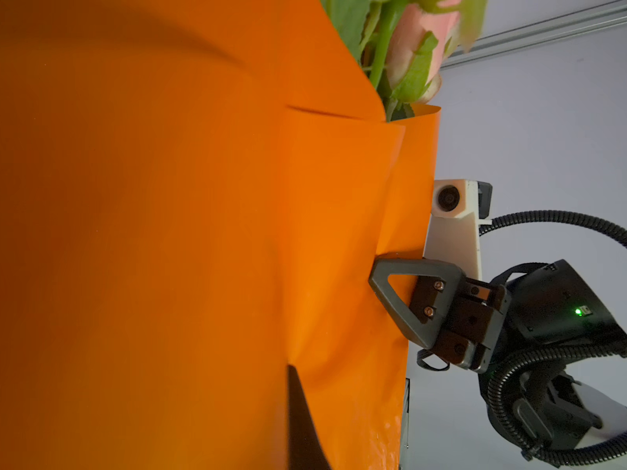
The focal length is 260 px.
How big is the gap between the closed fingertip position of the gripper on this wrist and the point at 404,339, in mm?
165

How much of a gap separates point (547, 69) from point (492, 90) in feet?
0.292

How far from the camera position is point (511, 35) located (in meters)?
0.590

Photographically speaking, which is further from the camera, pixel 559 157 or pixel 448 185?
pixel 559 157

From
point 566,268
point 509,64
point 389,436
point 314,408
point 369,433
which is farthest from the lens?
point 509,64

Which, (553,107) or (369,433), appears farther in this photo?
(553,107)

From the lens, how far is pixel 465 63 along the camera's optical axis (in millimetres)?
650

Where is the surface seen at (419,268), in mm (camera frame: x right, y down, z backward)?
(78, 23, -211)

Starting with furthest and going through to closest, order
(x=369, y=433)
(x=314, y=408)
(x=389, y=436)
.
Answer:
(x=389, y=436), (x=369, y=433), (x=314, y=408)

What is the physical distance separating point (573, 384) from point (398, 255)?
0.235 meters

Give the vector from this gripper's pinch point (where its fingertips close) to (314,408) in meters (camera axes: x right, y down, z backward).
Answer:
(0.012, 0.026, -0.032)

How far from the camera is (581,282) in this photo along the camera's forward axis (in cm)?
24.1

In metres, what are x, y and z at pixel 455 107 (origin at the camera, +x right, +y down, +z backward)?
(0.326, -0.279, -0.661)

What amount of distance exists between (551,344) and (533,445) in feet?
0.266

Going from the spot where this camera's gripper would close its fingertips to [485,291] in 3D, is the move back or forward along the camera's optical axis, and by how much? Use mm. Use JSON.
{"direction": "forward", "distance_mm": 134}

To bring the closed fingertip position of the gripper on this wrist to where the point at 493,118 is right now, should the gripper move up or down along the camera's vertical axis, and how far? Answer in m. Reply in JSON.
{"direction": "up", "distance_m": 0.291}

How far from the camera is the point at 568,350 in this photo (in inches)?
9.59

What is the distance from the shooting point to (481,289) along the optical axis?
0.753ft

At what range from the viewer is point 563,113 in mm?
585

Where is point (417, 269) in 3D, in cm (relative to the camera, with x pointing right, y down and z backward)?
(7.7, 2.4, -21.0)

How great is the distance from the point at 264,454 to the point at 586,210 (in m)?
0.743

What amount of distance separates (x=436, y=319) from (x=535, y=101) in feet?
2.010

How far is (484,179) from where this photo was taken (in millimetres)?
642

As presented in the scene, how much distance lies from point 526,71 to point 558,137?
0.147m

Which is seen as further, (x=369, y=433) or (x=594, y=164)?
(x=594, y=164)

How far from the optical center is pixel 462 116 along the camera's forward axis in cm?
65.6

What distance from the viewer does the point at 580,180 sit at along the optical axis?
0.577 metres
